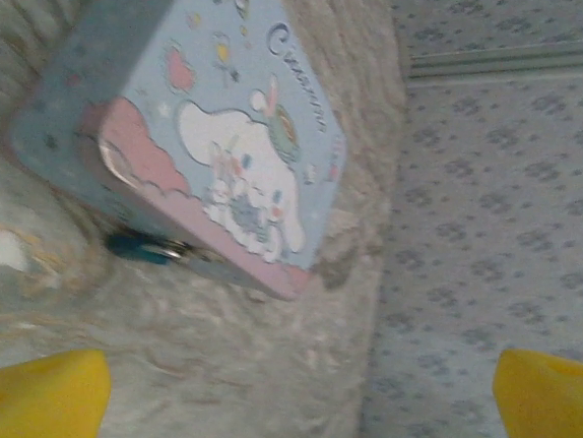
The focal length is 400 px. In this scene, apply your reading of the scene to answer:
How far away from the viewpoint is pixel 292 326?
41.7 centimetres

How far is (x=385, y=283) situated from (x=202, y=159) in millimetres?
622

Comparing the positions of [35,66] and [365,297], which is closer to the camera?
[35,66]

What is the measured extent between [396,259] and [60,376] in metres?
0.703

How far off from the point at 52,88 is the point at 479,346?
0.688 meters

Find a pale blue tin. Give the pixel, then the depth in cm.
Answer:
(198, 129), 16.8 cm

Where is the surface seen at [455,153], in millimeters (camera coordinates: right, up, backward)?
(298, 118, -719)

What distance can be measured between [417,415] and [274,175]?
0.619m

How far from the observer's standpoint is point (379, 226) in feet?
2.119

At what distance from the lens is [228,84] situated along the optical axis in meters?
0.180

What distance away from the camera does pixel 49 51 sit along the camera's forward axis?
183 millimetres

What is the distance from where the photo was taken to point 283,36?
8.43 inches

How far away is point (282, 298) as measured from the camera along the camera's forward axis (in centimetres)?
25.0

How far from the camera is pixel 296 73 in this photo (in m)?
0.228

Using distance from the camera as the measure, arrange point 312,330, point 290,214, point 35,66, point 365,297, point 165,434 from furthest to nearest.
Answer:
point 365,297, point 312,330, point 165,434, point 290,214, point 35,66

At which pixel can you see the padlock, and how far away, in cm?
(147, 248), 20.8 cm

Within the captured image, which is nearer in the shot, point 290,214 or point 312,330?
point 290,214

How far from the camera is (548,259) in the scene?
62.5 centimetres

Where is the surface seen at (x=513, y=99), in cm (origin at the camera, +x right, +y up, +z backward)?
(38.7, 20.9, -68.7)
